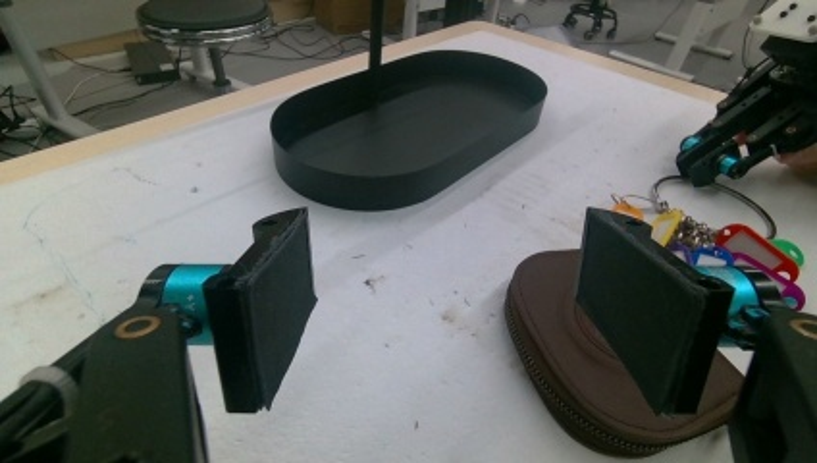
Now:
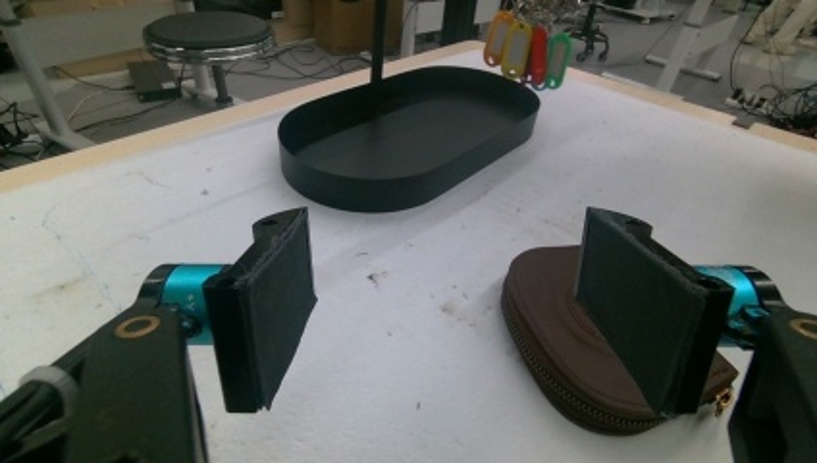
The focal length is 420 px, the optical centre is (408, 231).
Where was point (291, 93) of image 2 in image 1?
[288, 79]
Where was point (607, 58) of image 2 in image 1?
[616, 36]
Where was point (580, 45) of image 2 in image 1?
[588, 22]
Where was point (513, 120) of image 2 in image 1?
[519, 108]
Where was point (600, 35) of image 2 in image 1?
[608, 11]
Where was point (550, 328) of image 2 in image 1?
[556, 343]
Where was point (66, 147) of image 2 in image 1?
[64, 132]
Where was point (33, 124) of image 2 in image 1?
[30, 108]
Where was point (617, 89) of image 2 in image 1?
[628, 73]
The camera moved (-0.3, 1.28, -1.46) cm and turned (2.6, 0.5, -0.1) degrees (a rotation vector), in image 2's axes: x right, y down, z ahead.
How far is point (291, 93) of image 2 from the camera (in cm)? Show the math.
Match in image 1: (288, 79)
Lens distortion: small
Corrected for the turn = (288, 79) rotated by (-2.6, -0.5, 0.1) degrees = (286, 100)
Shift in y = 100 − 93 = 7 px, too small to triangulate
Depth ≈ 50.9 cm
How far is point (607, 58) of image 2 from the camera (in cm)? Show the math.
Match in image 1: (616, 36)
Lens distortion: small
Corrected for the turn = (616, 36) rotated by (-2.6, -0.5, 0.1) degrees = (608, 60)
Shift in y = 60 − 58 = 2 px, too small to triangulate
Depth ≈ 289.0 cm
